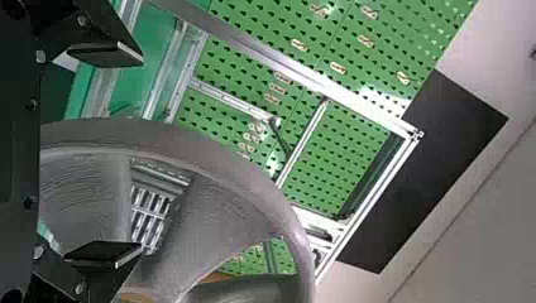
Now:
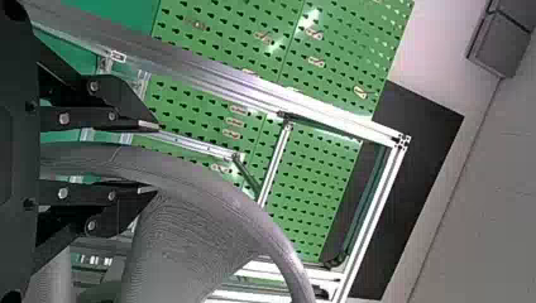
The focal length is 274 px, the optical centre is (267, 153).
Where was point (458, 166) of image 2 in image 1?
[488, 166]
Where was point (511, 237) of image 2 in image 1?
[523, 244]
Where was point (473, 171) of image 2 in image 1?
[503, 174]
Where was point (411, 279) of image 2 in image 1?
[413, 262]
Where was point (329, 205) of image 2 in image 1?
[349, 179]
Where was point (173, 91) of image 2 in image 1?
[226, 51]
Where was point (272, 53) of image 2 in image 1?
[323, 27]
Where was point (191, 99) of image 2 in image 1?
[241, 60]
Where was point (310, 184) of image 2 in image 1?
[335, 157]
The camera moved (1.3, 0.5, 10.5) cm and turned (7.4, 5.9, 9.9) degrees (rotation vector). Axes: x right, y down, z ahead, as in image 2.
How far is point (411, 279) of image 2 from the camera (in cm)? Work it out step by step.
Same point in image 1: (413, 262)
Lens distortion: small
Corrected for the turn = (413, 262) rotated by (-7.4, -5.9, -9.9) degrees = (405, 273)
Shift in x = 405 - 411 = -6 px, too small to triangulate
Estimated depth: about 170.7 cm
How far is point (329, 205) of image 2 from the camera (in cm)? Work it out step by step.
Same point in image 1: (349, 179)
Lens distortion: small
Corrected for the turn = (349, 179) rotated by (-7.4, -5.9, -9.9) degrees = (327, 202)
Shift in y = 202 - 205 = -3 px, too small to triangulate
Estimated depth: about 131.2 cm
